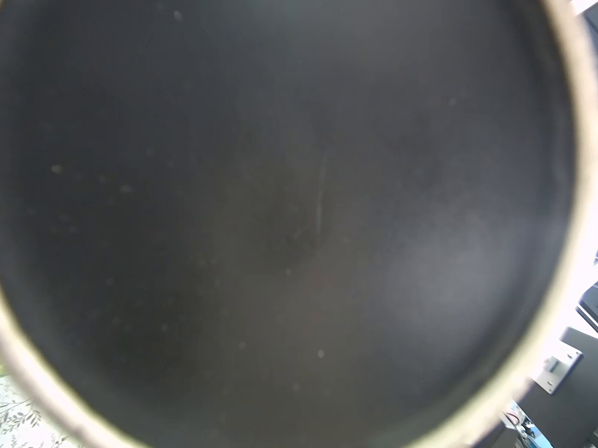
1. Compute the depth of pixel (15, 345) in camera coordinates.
5.4 cm.
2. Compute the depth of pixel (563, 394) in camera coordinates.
55.0 cm.
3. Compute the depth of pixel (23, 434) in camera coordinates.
33.3 cm.
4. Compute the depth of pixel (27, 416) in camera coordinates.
34.6 cm.
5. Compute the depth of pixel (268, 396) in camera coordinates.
6.4 cm.
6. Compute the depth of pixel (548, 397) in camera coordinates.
57.7 cm.
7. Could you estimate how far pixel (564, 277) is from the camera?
5.4 cm.
